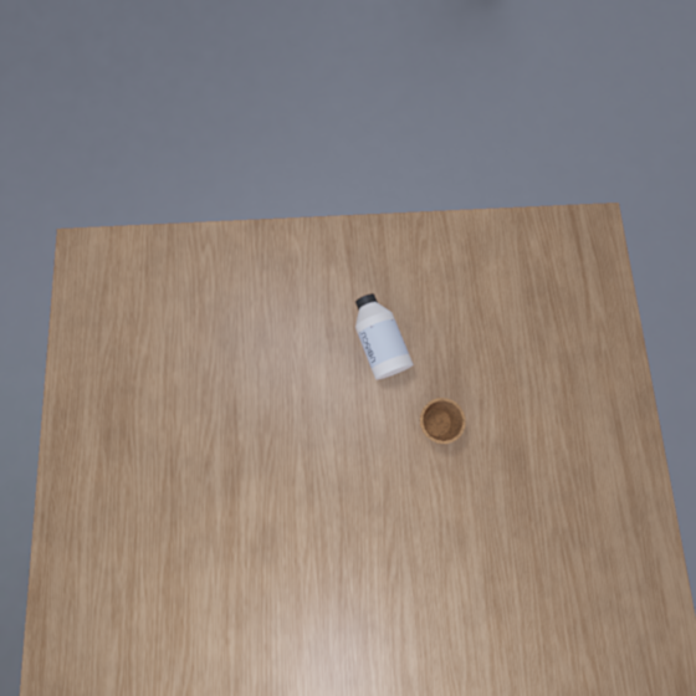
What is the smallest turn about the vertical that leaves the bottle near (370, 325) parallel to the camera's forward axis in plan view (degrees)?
21
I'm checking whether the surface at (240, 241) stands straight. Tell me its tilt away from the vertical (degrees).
90
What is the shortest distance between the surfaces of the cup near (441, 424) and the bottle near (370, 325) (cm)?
5.5
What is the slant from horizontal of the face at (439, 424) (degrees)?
0
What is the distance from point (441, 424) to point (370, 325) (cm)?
17.3
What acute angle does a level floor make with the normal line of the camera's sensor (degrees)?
78
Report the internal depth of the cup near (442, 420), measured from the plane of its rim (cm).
4.2
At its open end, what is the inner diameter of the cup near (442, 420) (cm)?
5.3
